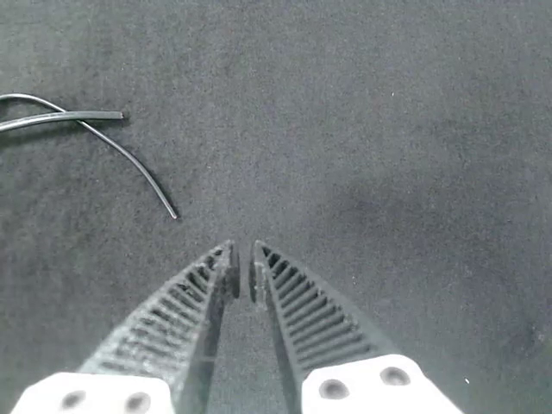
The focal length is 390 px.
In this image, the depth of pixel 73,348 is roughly 202 millimeters.
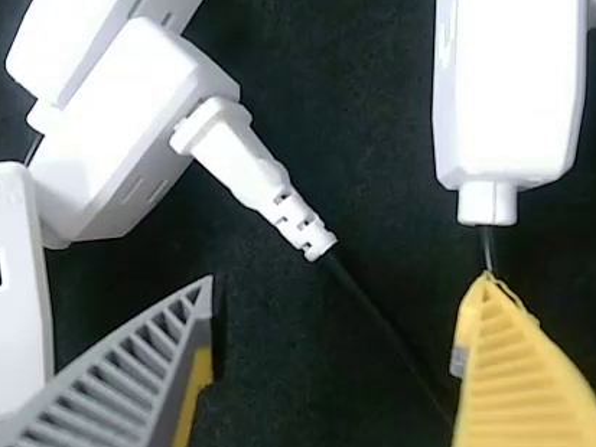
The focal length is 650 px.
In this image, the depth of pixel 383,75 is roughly 145 millimeters.
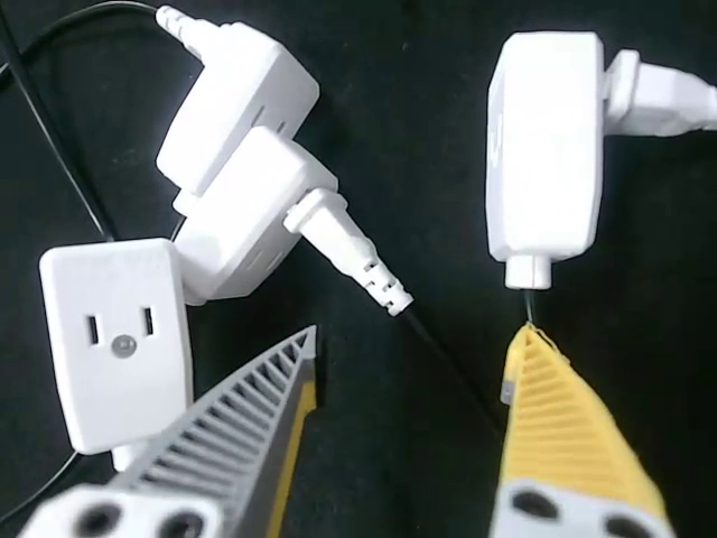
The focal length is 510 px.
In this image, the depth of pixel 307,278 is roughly 156 millimeters.
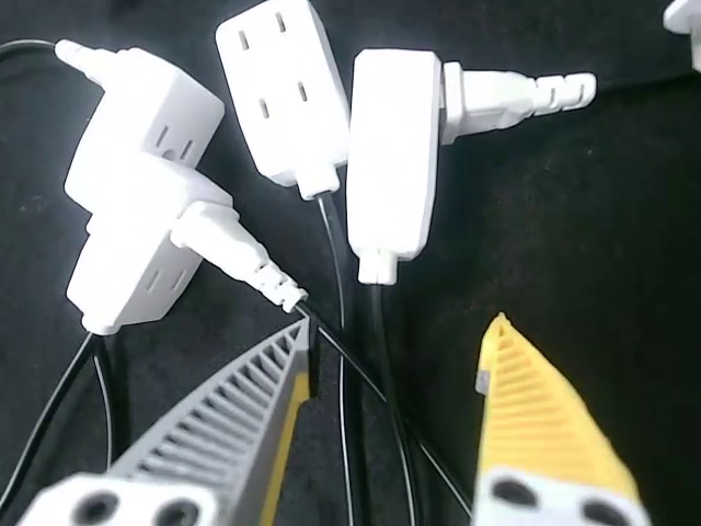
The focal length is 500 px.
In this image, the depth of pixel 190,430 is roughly 90 millimeters.
